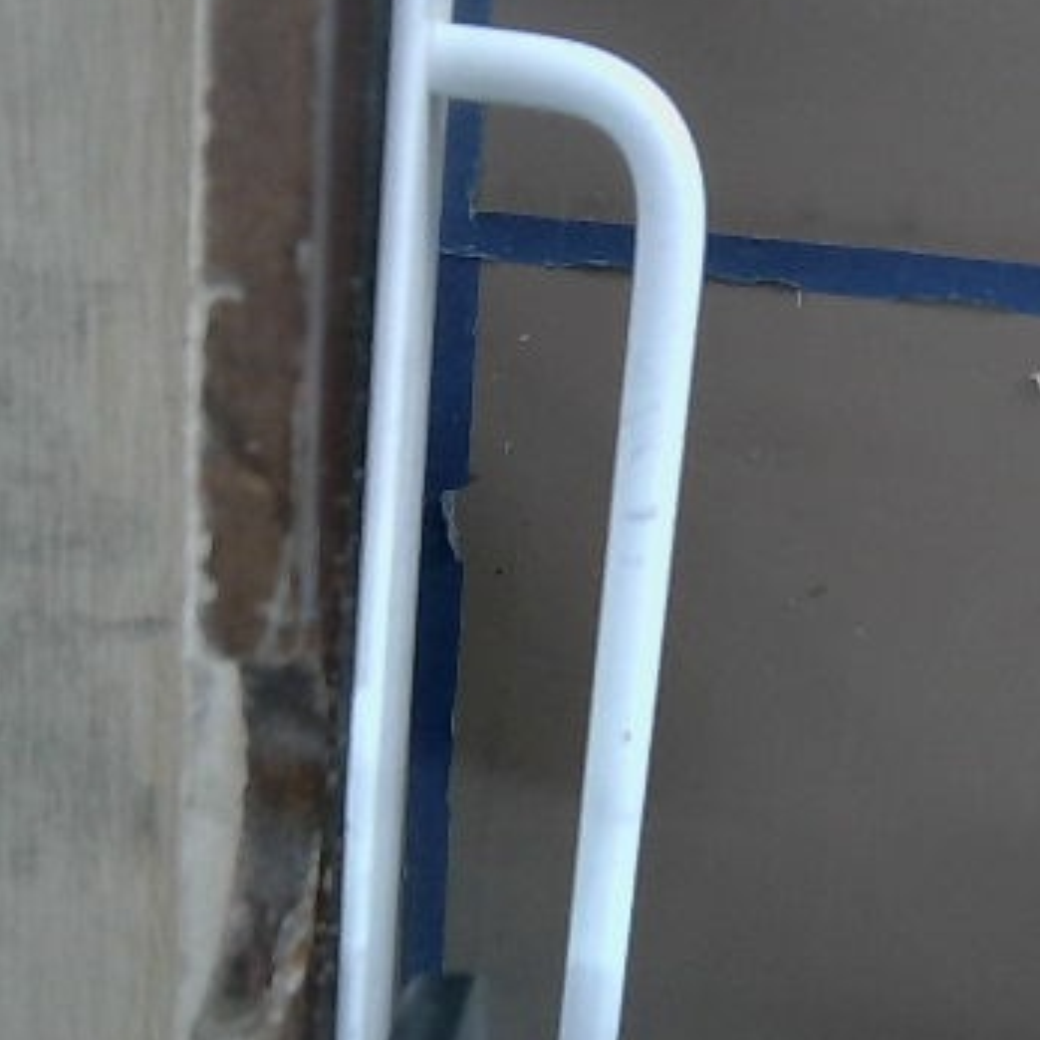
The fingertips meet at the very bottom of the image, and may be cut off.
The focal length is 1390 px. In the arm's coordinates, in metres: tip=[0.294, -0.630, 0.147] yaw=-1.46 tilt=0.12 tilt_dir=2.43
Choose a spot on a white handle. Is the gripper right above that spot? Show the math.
White handle: pixel (443, 61)
Going straight down, the gripper lands at: (783, 677)
Gap right in the picture ≈ -0.031 m
Gap up in the picture ≈ 0.108 m
Picture right, in the arm's axes = (cos(yaw), sin(yaw)) = (cos(-1.46), sin(-1.46)) = (0.111, -0.994)
Picture up, in the arm's axes = (-sin(yaw), cos(yaw)) = (0.994, 0.111)
Move = gap right · picture right + gap up · picture up = -0.031 · (0.111, -0.994) + 0.108 · (0.994, 0.111) = (0.104, 0.043) m
Goal = tip + move = (0.294, -0.630) + (0.104, 0.043) = (0.398, -0.587) m
Distance to move = √(0.104² + 0.043²) = 0.113 m
Lined up (within 0.02 m)? 0.113 ≥ 0.02, so no
